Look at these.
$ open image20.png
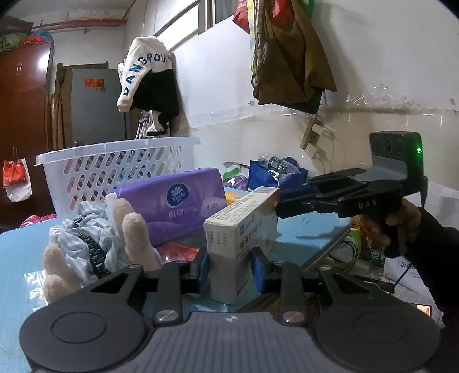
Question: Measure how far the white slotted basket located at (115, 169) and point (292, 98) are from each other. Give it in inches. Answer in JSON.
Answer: {"value_in": 23.6}

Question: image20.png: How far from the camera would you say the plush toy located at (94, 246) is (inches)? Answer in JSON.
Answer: {"value_in": 5.4}

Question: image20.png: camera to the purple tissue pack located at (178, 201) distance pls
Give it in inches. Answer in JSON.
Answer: {"value_in": 8.4}

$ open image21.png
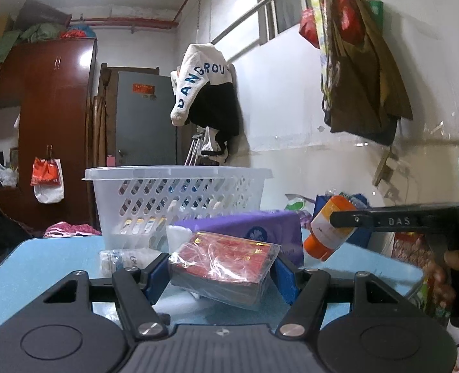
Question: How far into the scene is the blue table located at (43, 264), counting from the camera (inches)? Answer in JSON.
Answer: {"value_in": 9.8}

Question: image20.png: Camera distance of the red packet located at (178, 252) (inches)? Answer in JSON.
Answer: {"value_in": 7.5}

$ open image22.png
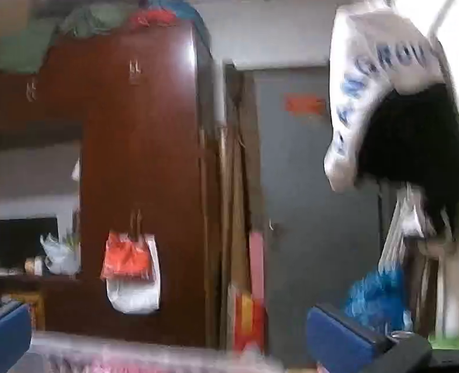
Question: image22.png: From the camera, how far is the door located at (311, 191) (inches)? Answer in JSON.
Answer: {"value_in": 105.8}

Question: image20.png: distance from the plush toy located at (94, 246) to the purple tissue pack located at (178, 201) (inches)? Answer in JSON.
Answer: {"value_in": 3.9}

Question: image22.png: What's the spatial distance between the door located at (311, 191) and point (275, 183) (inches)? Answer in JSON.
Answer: {"value_in": 9.0}

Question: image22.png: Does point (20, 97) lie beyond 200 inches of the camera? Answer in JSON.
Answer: {"value": false}

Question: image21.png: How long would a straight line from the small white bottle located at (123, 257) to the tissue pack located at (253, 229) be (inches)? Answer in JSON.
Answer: {"value_in": 5.1}

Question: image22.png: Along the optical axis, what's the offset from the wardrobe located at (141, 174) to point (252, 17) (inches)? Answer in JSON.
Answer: {"value_in": 21.4}

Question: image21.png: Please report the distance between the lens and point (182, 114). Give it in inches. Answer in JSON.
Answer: {"value_in": 52.9}

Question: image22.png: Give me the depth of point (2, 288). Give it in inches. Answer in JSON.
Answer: {"value_in": 102.3}

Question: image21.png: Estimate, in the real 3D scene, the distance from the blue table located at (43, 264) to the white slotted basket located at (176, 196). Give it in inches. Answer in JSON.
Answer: {"value_in": 8.7}

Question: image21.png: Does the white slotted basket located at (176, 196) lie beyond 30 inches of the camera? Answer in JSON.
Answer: {"value": false}

